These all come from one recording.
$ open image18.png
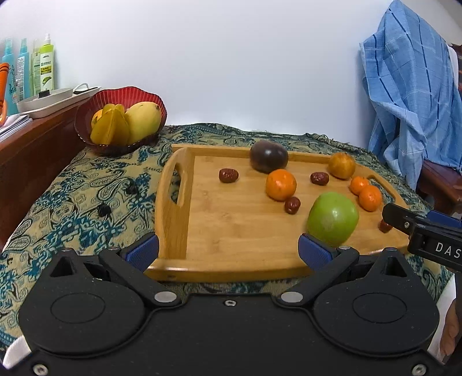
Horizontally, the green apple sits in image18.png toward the right.
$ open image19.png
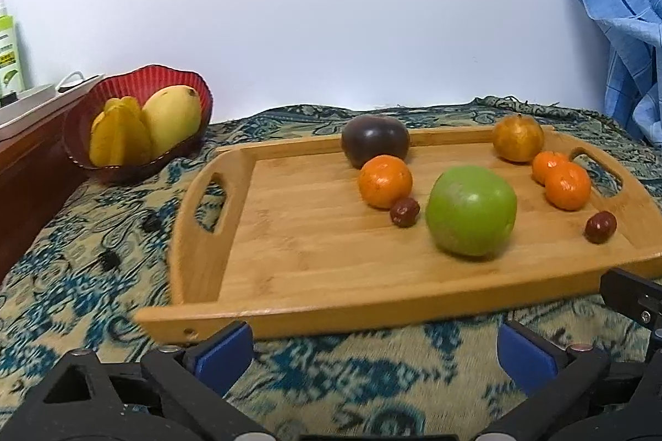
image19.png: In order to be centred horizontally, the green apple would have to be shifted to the left.
